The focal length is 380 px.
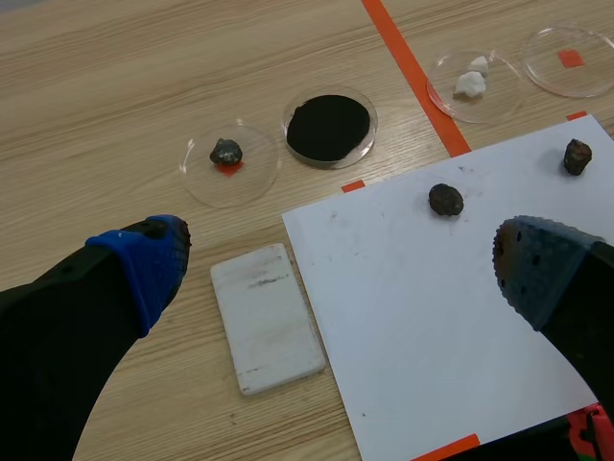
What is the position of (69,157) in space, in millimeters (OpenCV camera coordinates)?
(-240, -80, 373)

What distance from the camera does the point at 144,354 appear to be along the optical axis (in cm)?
28.9

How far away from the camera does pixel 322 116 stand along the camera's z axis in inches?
14.31

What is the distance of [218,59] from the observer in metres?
0.411

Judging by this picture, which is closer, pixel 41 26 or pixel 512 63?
pixel 512 63

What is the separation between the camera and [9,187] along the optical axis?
0.364 m

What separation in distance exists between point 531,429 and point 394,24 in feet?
1.313

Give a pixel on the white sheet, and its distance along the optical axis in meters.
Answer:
(451, 316), 0.282 meters

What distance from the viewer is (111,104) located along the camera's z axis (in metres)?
0.397

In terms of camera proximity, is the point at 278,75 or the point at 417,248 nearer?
the point at 417,248

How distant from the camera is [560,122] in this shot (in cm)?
34.2

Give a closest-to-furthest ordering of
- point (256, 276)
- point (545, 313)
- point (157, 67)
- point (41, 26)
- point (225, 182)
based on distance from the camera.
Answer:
point (545, 313), point (256, 276), point (225, 182), point (157, 67), point (41, 26)

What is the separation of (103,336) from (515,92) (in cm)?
40.4

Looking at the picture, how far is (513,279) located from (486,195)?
246mm

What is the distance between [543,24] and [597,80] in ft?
0.284

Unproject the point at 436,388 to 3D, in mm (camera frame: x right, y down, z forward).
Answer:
(88, 106, 263)

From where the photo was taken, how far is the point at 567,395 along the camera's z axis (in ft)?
0.834

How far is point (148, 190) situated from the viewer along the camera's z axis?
0.349 m

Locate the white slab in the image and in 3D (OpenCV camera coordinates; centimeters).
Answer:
[267, 316], at (-3.2, 5.9, 28.3)
